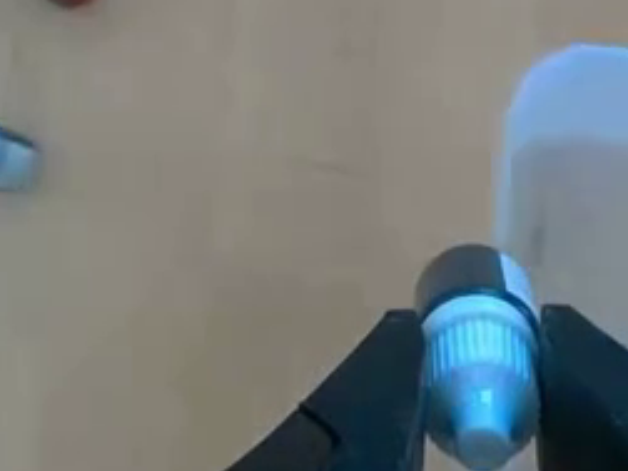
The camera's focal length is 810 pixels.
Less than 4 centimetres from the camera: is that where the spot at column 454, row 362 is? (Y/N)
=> N.
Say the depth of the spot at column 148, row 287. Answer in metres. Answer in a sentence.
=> The spot at column 148, row 287 has a depth from the camera of 0.247 metres.
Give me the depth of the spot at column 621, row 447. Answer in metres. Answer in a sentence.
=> From where the picture was taken, the spot at column 621, row 447 is about 0.067 metres away.
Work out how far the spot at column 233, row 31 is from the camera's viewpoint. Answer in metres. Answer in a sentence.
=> Looking through the camera, the spot at column 233, row 31 is about 0.251 metres away.
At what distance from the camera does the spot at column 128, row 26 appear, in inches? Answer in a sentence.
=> The estimated depth of the spot at column 128, row 26 from the camera is 10.0 inches.
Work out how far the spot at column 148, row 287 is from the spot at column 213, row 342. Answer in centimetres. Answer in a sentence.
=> Going straight from the spot at column 148, row 287 to the spot at column 213, row 342 covers 2.6 centimetres.
